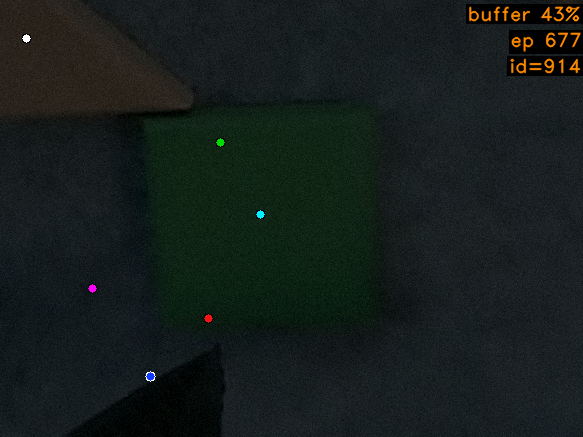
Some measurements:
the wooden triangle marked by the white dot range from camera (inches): 5.2
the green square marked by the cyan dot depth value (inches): 5.5
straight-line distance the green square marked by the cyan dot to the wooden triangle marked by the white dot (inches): 1.7
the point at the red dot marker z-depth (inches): 5.8
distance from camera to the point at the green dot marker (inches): 5.4
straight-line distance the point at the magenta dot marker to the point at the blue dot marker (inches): 0.8
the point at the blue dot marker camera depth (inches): 6.4
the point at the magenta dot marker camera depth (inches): 6.2
